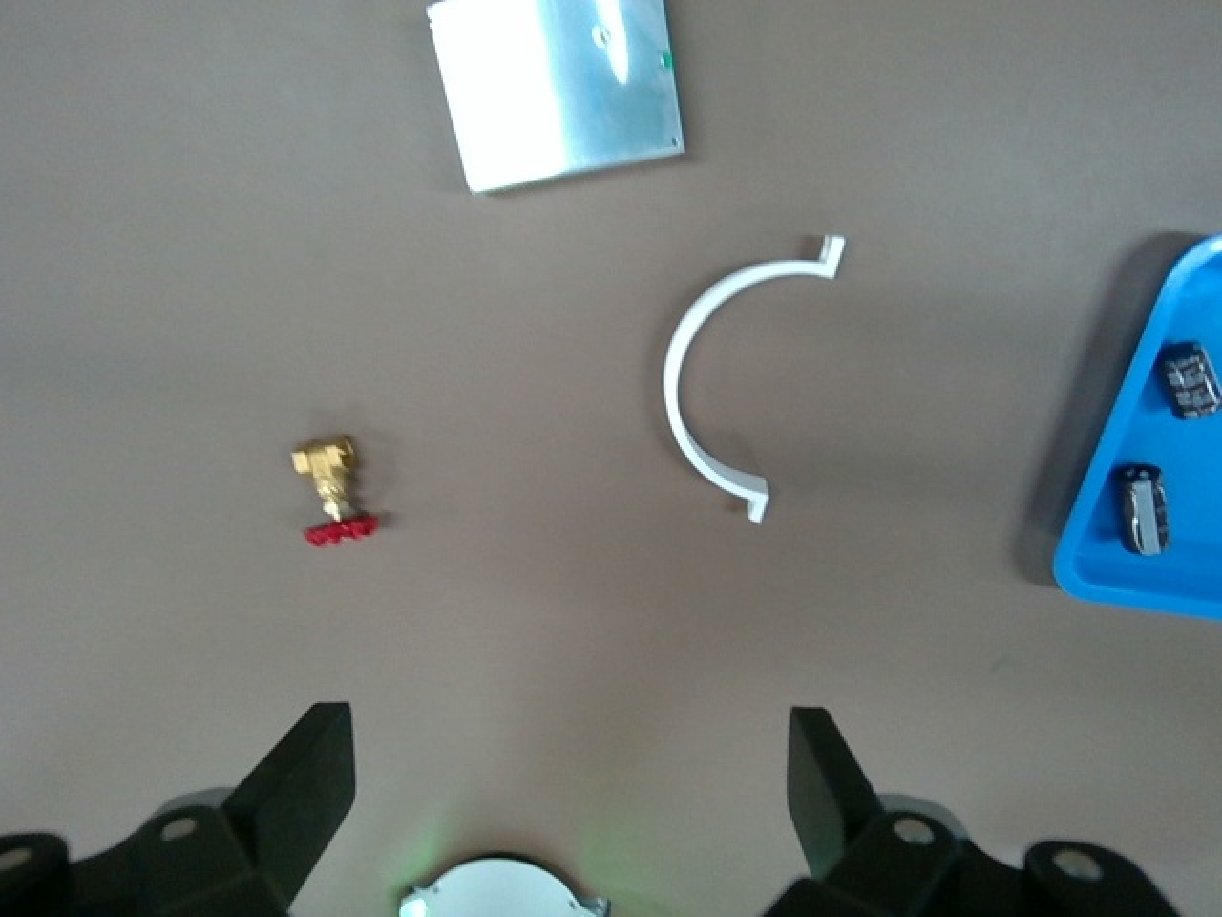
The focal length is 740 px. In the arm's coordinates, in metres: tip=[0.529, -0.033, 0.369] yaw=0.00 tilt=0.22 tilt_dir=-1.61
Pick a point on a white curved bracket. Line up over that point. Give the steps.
White curved bracket: at (736, 482)
Spot straight below the gripper: (605, 390)
Offset right in the image ~ 0.091 m
Offset up in the image ~ -0.063 m
Image right, in the arm's axes = (cos(yaw), sin(yaw)) = (cos(0.00), sin(0.00)) = (1.000, 0.000)
Image up, in the arm's axes = (-sin(yaw), cos(yaw)) = (0.000, 1.000)
Move = offset right * image right + offset up * image up = 0.091 * (1.000, 0.000) + (-0.063) * (0.000, 1.000) = (0.091, -0.063) m
Goal = tip + move = (0.529, -0.033) + (0.091, -0.063) = (0.620, -0.096) m
Distance to move = sqrt(0.091**2 + (-0.063)**2) = 0.111 m
Lined up before moving (within 0.02 m)? 0.111 >= 0.02, so no
